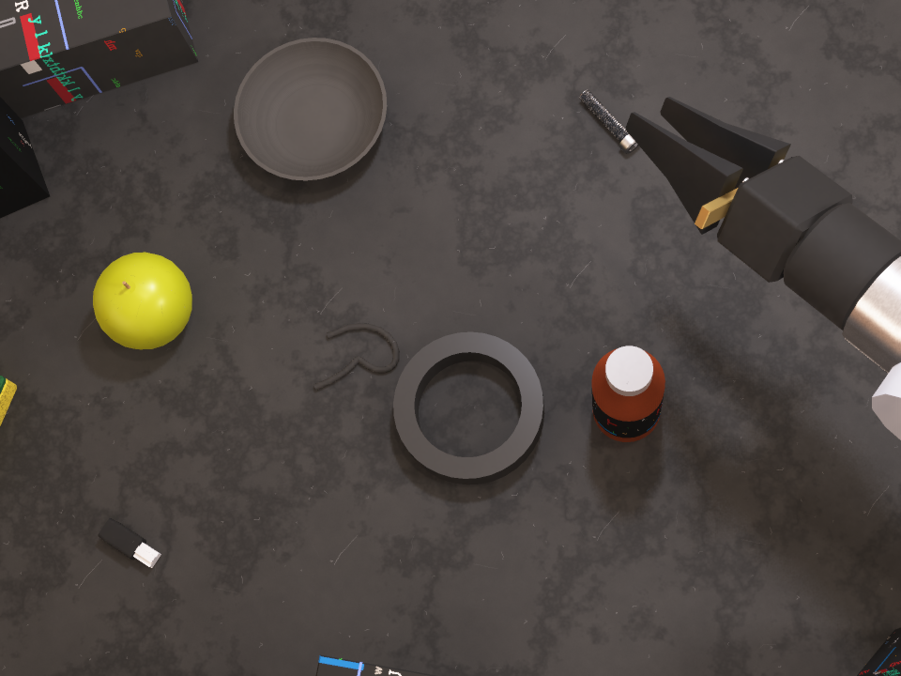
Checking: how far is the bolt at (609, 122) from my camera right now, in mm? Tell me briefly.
About 1061 millimetres.
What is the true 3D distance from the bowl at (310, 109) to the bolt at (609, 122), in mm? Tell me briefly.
It comes to 231 millimetres.
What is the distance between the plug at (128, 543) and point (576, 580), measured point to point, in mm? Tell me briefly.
Somewhere around 319 millimetres.
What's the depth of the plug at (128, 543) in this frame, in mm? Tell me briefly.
I'd say 1010 millimetres.
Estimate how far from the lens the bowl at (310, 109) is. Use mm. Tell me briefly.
Looks like 1097 millimetres.
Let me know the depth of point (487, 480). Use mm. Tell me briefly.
Estimated at 1000 millimetres.
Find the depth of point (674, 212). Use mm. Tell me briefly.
Maybe 1048 millimetres.
